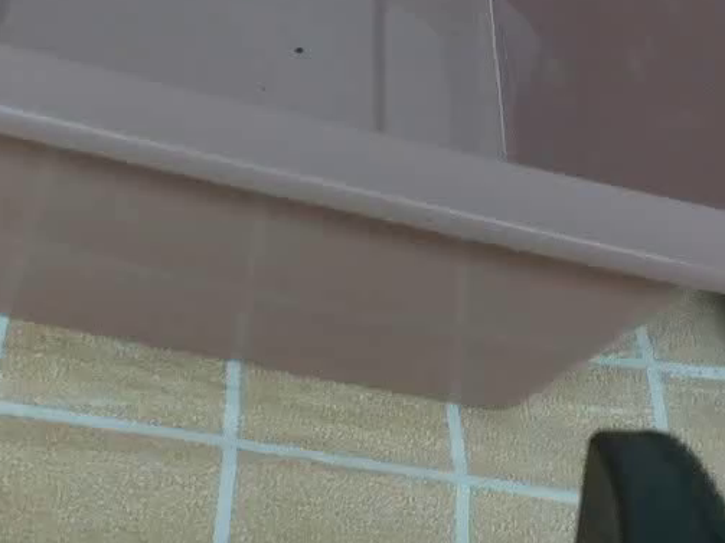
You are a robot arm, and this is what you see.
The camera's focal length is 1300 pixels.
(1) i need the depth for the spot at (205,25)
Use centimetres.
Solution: 34.0 centimetres
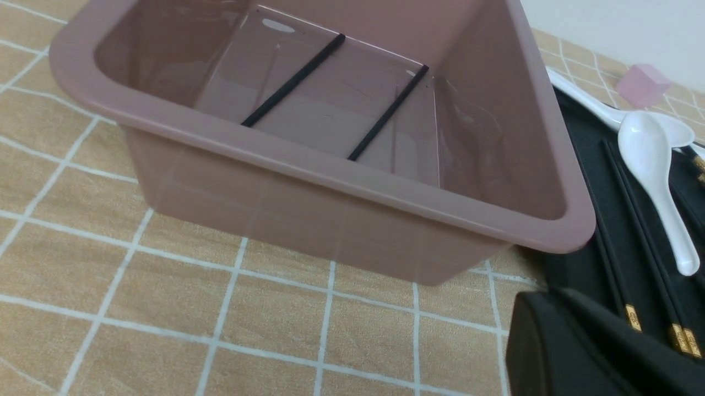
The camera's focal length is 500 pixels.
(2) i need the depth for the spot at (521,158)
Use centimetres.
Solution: 27.7 centimetres
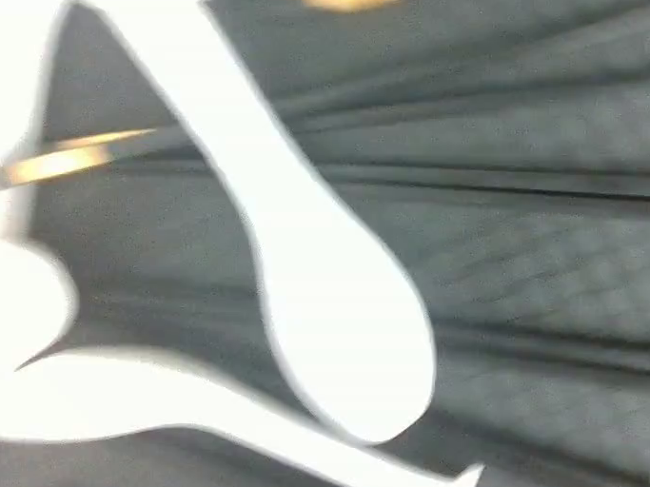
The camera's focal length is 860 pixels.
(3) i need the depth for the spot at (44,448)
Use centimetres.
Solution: 34.4 centimetres
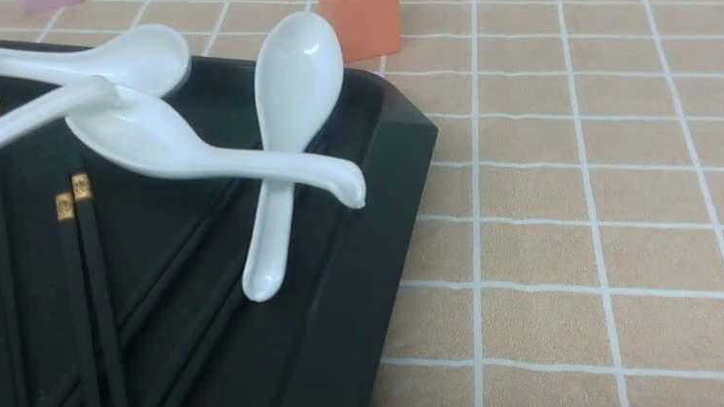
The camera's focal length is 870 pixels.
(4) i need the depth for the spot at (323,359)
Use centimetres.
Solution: 29.5 centimetres
